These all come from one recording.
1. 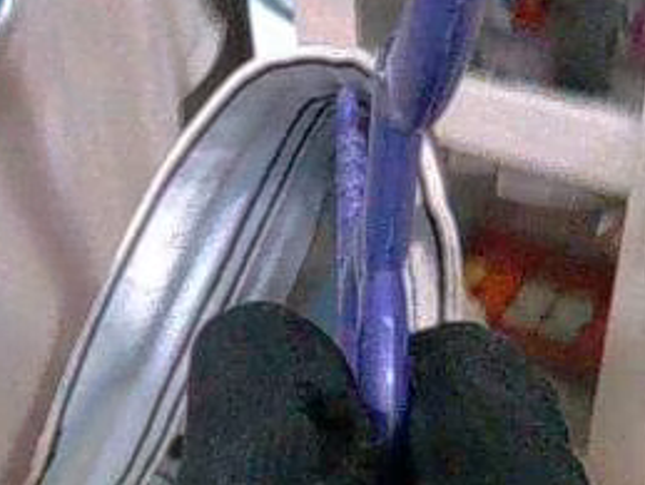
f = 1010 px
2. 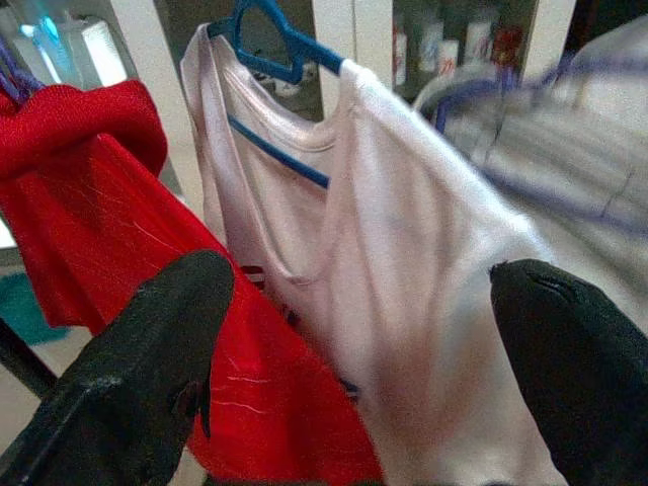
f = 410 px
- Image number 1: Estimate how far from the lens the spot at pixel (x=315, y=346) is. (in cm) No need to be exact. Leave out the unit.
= 8
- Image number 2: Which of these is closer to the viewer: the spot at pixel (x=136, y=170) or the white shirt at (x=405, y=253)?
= spot at pixel (x=136, y=170)
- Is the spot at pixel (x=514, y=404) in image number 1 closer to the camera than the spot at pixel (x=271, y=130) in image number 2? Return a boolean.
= True
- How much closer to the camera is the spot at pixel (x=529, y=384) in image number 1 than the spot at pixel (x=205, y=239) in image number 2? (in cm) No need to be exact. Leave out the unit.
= 9
